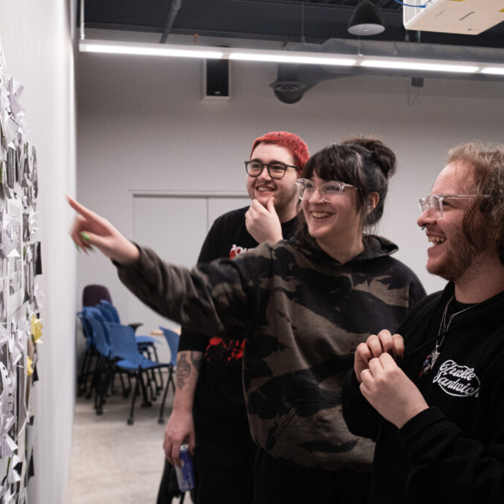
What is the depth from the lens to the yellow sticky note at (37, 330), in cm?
156.1
